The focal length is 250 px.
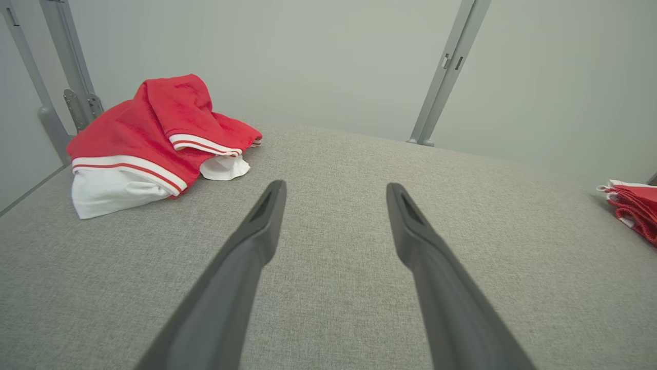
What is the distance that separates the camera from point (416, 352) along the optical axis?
0.181 metres

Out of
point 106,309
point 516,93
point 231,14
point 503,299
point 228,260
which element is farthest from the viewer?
point 516,93

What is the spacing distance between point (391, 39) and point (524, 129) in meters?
0.516

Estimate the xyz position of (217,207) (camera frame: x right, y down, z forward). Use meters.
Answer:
(-0.112, 0.031, 0.250)

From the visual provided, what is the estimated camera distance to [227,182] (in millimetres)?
282

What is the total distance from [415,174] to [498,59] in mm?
498

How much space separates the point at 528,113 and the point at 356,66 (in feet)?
1.770

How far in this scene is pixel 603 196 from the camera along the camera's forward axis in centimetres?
42.3

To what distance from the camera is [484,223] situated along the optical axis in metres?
0.298

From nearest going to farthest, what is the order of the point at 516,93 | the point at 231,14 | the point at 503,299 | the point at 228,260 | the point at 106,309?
the point at 228,260, the point at 106,309, the point at 503,299, the point at 231,14, the point at 516,93

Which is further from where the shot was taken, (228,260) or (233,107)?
(233,107)

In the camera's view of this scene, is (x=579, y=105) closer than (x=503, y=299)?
No

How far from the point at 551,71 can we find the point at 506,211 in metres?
0.575

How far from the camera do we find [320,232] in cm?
24.7

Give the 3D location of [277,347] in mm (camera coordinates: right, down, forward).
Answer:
(-35, 117, 169)

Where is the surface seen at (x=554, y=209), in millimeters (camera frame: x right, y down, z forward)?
(329, 48, 352)

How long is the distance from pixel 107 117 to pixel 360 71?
0.502m

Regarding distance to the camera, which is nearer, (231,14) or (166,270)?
(166,270)

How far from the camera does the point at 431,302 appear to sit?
0.068 metres

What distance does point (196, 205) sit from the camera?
0.250 m

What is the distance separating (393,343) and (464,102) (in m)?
0.688

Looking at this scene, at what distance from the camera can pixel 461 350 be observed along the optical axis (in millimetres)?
55

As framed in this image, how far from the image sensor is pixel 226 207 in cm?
25.3
